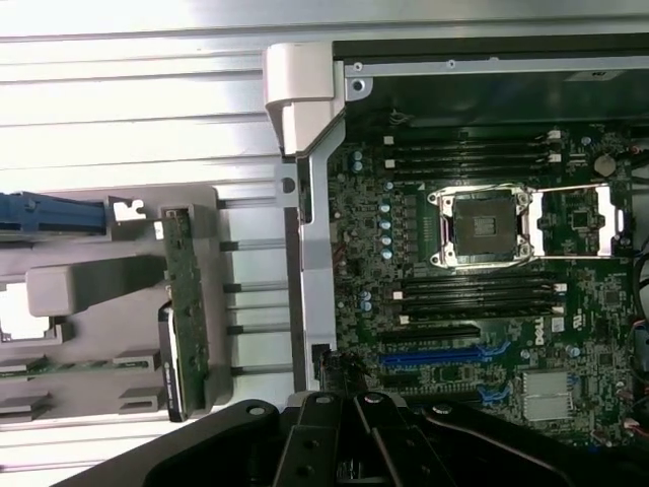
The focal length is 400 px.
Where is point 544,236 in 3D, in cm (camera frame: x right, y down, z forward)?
(19.9, -1.0, 35.8)

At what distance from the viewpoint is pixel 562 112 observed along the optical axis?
12.74 inches

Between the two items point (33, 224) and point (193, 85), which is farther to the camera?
point (193, 85)

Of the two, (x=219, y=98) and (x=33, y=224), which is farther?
(x=219, y=98)

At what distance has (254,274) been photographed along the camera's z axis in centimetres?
37.9

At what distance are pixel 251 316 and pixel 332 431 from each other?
300mm

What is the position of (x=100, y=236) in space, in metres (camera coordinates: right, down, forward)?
(-0.186, -0.009, 0.331)

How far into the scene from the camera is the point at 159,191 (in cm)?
36.9

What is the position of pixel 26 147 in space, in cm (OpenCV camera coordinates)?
(-27.8, -9.4, 36.9)

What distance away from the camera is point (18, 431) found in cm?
37.9

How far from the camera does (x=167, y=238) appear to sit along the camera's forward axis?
29.1cm

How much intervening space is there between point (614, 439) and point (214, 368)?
383mm

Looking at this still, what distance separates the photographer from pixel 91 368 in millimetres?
351

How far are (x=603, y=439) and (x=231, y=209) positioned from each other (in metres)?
0.413

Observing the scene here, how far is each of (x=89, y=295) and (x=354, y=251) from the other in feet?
0.686

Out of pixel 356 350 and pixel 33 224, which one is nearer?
pixel 33 224

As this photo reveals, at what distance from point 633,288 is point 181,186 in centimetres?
43.1

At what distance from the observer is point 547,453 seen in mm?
82

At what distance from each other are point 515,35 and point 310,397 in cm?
40.7

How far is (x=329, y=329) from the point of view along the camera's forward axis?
0.211m

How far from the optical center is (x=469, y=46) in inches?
8.20
